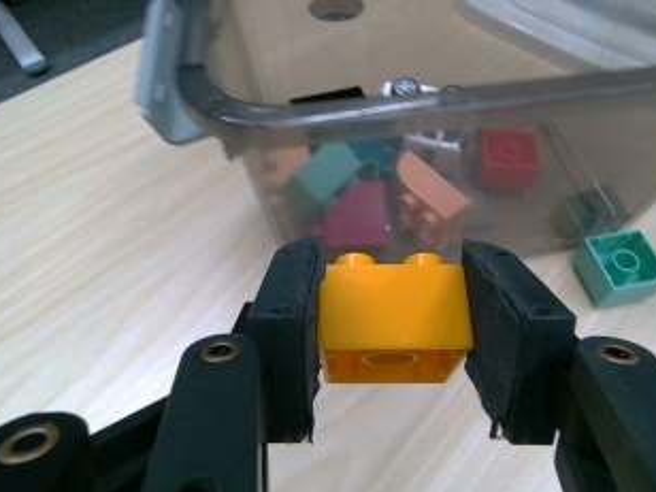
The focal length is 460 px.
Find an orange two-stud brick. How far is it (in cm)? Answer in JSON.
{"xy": [392, 318], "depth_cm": 9.4}
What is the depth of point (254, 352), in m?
0.070
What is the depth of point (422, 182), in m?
0.181
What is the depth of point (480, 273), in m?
0.091
